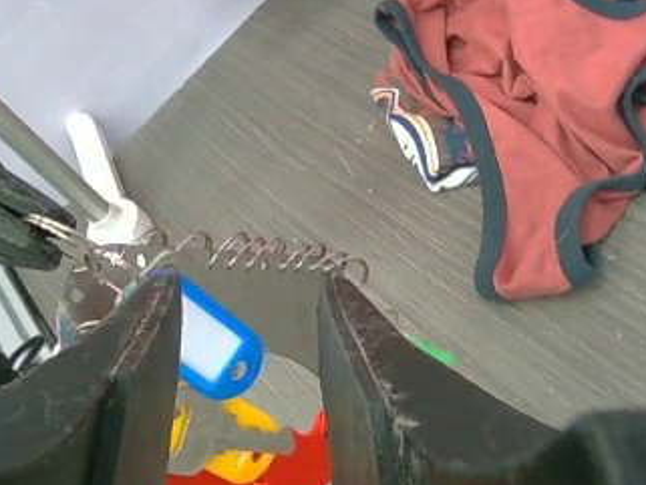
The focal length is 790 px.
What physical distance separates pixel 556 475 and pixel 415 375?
0.182ft

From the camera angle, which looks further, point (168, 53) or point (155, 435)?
point (168, 53)

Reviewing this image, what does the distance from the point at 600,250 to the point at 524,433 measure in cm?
48.2

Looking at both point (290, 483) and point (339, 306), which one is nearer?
point (339, 306)

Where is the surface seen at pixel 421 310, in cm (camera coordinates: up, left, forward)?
(-4.8, -6.9, 57.0)

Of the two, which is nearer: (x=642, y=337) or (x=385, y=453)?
(x=385, y=453)

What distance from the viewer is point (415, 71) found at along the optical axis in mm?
634

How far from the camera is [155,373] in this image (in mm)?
109

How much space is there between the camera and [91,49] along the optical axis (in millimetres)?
815

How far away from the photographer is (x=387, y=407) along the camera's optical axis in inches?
3.37

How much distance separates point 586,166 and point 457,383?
0.482 meters

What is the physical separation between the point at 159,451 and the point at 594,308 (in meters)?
0.444

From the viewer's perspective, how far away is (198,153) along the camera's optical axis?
0.763 meters

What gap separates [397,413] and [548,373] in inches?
17.68

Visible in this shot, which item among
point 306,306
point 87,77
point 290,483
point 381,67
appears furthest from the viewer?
point 87,77

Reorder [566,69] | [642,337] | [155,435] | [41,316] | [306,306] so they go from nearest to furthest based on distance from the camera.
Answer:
1. [155,435]
2. [306,306]
3. [642,337]
4. [566,69]
5. [41,316]

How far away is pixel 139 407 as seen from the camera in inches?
3.75

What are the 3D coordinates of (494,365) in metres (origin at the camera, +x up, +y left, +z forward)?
(-0.079, -0.110, 0.527)

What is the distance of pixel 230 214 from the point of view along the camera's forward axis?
702 mm

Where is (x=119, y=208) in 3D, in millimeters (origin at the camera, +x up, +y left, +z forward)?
(32, 188, 720)

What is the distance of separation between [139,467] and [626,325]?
17.93 inches

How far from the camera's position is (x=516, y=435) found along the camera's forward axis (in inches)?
3.05

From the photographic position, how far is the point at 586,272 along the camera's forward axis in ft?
1.645
